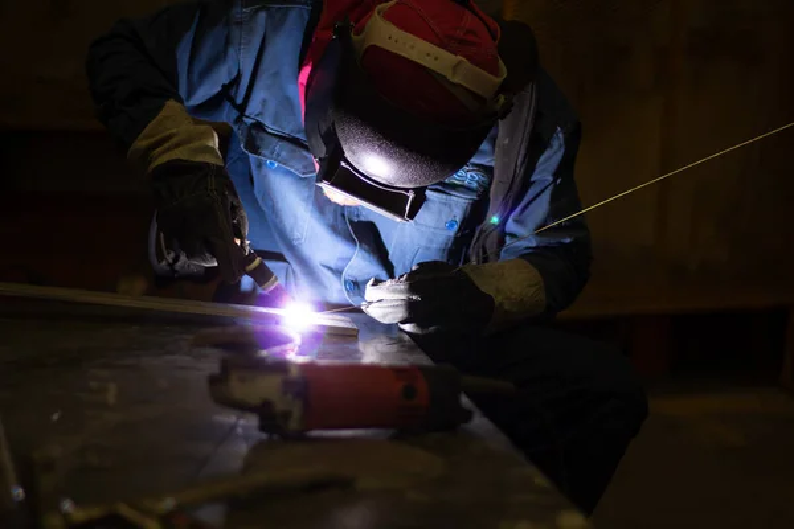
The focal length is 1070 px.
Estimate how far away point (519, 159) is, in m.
1.65
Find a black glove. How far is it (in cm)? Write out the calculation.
Location: (430, 300)
Edges: (364, 296), (492, 306)
Apparent size = sqrt((492 - 364)^2 + (306 - 296)^2) = 128 px
Physical size: about 18.3 cm
Depth = focal length * physical size / apparent size = 1070 * 18.3 / 128 = 153.0 cm
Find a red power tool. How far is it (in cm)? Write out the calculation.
Location: (342, 394)
Edges: (209, 386), (511, 386)
Apparent size = 511 - 209 = 302 px
Physical size: about 30.1 cm
Depth = focal length * physical size / apparent size = 1070 * 30.1 / 302 = 106.6 cm
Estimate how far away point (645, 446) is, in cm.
221.0
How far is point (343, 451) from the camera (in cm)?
105.6
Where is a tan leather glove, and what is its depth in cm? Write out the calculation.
Location: (193, 193)
Edges: (163, 107), (228, 282)
Apparent size = sqrt((228 - 163)^2 + (282 - 107)^2) = 187 px
Physical size: about 26.5 cm
Depth = focal length * physical size / apparent size = 1070 * 26.5 / 187 = 151.6 cm
